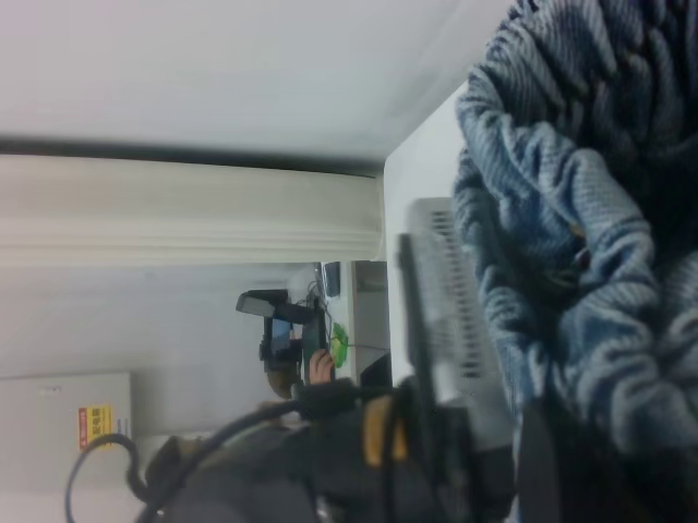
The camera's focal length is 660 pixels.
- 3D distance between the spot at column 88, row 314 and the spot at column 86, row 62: 2769 mm
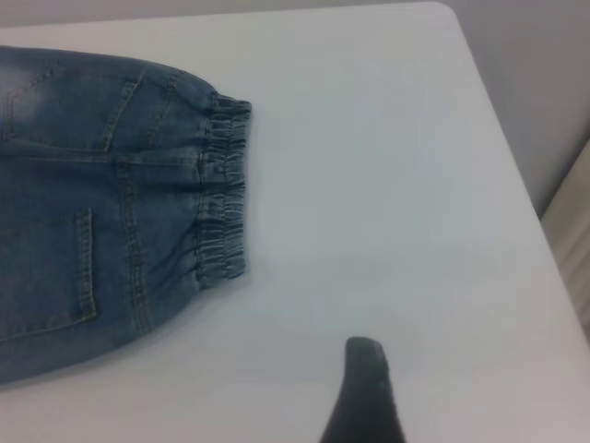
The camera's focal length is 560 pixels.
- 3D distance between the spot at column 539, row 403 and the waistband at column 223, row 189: 318 mm
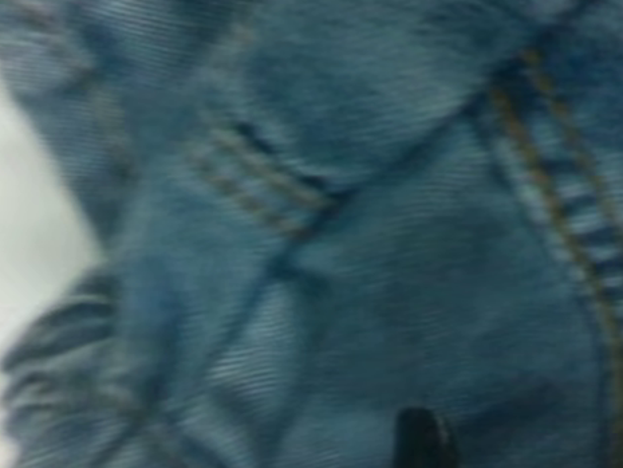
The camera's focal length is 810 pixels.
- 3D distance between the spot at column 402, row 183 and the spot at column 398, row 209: 5 mm
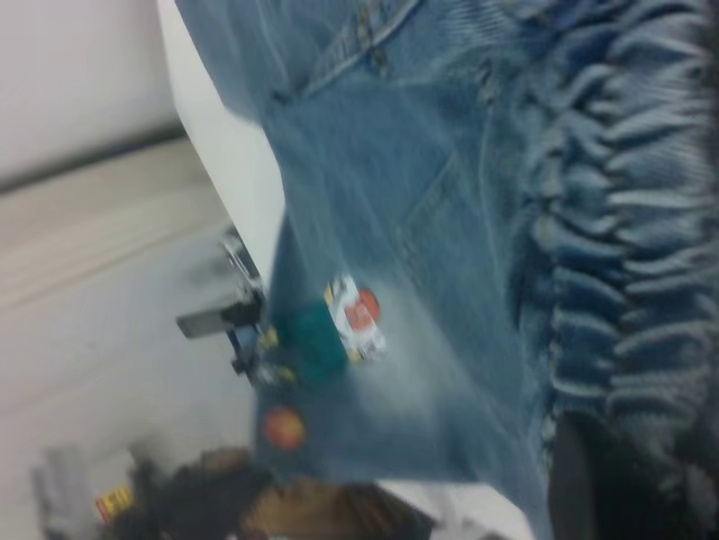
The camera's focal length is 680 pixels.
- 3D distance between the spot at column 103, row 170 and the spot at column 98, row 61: 259 mm
